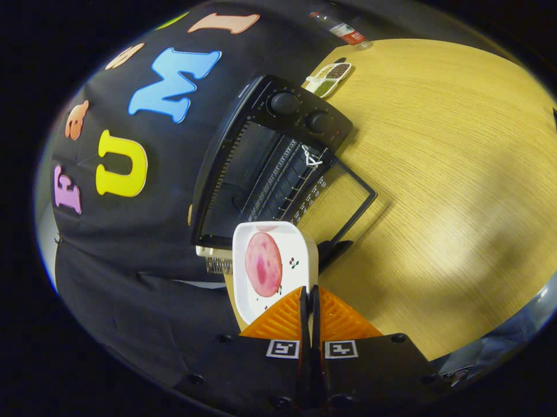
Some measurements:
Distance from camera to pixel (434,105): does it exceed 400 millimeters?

no

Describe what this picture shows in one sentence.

A gripper with orange fingers is next to a white dish with a pink oval on it, in front of a black toaster oven on a wooden table, with colourful letters on a black cloth behind.

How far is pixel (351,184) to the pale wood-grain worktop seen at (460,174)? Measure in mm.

about 165 millimeters

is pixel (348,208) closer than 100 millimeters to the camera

no

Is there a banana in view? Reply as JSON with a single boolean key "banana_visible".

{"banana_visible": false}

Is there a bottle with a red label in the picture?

Yes, there is.

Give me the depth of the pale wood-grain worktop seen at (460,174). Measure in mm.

about 133 millimeters

